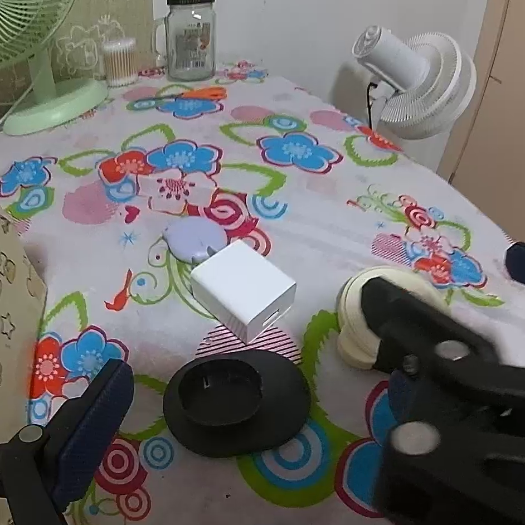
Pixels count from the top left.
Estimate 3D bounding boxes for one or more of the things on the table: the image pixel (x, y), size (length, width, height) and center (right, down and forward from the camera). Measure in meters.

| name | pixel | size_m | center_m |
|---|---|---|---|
| white power adapter | [237, 285] | [0.047, 0.039, 0.024] | [-0.011, 0.019, 0.189] |

